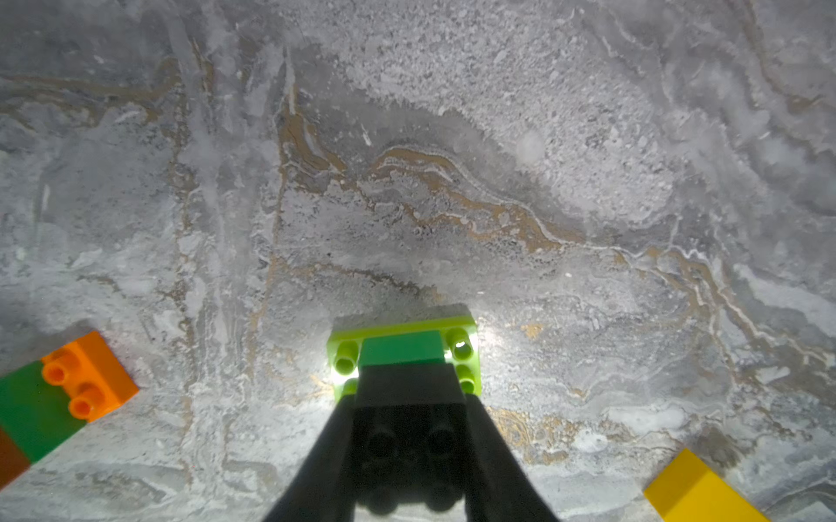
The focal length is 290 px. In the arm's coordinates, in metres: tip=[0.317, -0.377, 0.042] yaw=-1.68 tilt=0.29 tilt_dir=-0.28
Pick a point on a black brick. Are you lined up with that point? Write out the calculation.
Black brick: at (407, 433)
Spot straight below the gripper: (412, 411)
Error right in the image ≈ -0.003 m
Error up in the image ≈ 0.006 m, after correcting for the viewing angle (in raw pixels, the point is below the landing spot)
Image right, in the arm's axes = (cos(yaw), sin(yaw)) = (cos(-1.68), sin(-1.68)) = (-0.109, -0.994)
Image up, in the arm's axes = (-sin(yaw), cos(yaw)) = (0.994, -0.109)
Move = error right × image right + error up × image up = -0.003 × (-0.109, -0.994) + 0.006 × (0.994, -0.109) = (0.006, 0.002) m
Target = tip + move = (0.317, -0.377) + (0.006, 0.002) = (0.323, -0.375) m
Distance to move = √(0.006² + 0.002²) = 0.006 m
Lined up (within 0.02 m)? 0.006 < 0.02, so yes
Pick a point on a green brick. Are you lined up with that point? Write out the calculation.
Green brick: at (399, 350)
Spot straight below the gripper: (412, 411)
Error right in the image ≈ -0.005 m
Error up in the image ≈ 0.014 m
Image right, in the arm's axes = (cos(yaw), sin(yaw)) = (cos(-1.68), sin(-1.68)) = (-0.109, -0.994)
Image up, in the arm's axes = (-sin(yaw), cos(yaw)) = (0.994, -0.109)
Move = error right × image right + error up × image up = -0.005 × (-0.109, -0.994) + 0.014 × (0.994, -0.109) = (0.014, 0.003) m
Target = tip + move = (0.317, -0.377) + (0.014, 0.003) = (0.331, -0.374) m
Distance to move = √(0.014² + 0.003²) = 0.014 m
Lined up (within 0.02 m)? 0.014 < 0.02, so yes
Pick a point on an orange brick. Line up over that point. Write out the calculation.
Orange brick: at (89, 375)
Spot straight below the gripper: (412, 411)
Error right in the image ≈ -0.128 m
Error up in the image ≈ 0.000 m
Image right, in the arm's axes = (cos(yaw), sin(yaw)) = (cos(-1.68), sin(-1.68)) = (-0.109, -0.994)
Image up, in the arm's axes = (-sin(yaw), cos(yaw)) = (0.994, -0.109)
Move = error right × image right + error up × image up = -0.128 × (-0.109, -0.994) + 0.000 × (0.994, -0.109) = (0.014, 0.127) m
Target = tip + move = (0.317, -0.377) + (0.014, 0.127) = (0.331, -0.250) m
Distance to move = √(0.014² + 0.127²) = 0.128 m
Lined up before the move (within 0.02 m)? 0.128 ≥ 0.02, so no
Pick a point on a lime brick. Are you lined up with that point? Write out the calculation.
Lime brick: at (462, 349)
Spot straight below the gripper: (412, 411)
Error right in the image ≈ 0.021 m
Error up in the image ≈ 0.008 m
Image right, in the arm's axes = (cos(yaw), sin(yaw)) = (cos(-1.68), sin(-1.68)) = (-0.109, -0.994)
Image up, in the arm's axes = (-sin(yaw), cos(yaw)) = (0.994, -0.109)
Move = error right × image right + error up × image up = 0.021 × (-0.109, -0.994) + 0.008 × (0.994, -0.109) = (0.006, -0.022) m
Target = tip + move = (0.317, -0.377) + (0.006, -0.022) = (0.323, -0.399) m
Distance to move = √(0.006² + (-0.022)²) = 0.023 m
Lined up (within 0.02 m)? 0.023 ≥ 0.02, so no
